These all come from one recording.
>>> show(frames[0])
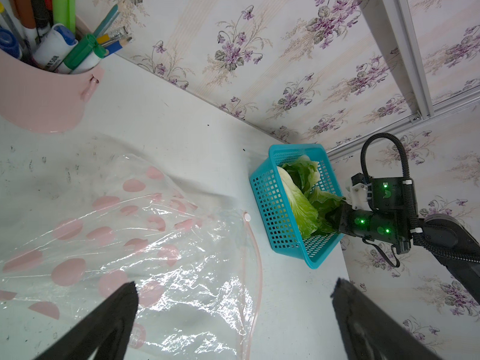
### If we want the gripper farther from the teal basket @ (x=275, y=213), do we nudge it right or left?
Left

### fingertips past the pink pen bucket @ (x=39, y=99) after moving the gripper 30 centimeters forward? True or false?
True

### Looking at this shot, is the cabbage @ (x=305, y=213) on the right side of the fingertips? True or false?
True

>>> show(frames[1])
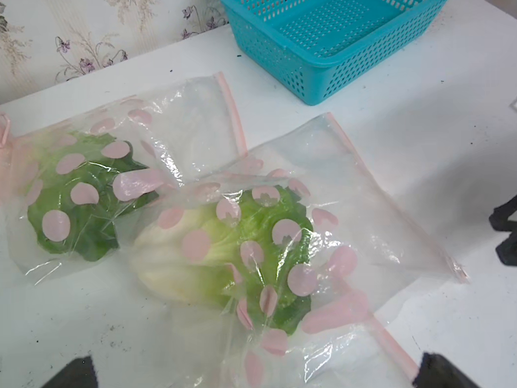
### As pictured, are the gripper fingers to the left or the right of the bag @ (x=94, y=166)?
Right

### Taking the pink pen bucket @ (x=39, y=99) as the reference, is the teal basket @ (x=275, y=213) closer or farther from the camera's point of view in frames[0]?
Farther

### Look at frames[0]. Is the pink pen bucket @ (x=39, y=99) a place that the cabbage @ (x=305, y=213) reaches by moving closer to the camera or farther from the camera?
Closer

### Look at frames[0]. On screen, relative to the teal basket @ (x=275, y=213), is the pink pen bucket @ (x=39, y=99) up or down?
Up

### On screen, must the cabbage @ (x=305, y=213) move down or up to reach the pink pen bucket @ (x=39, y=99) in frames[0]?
Up

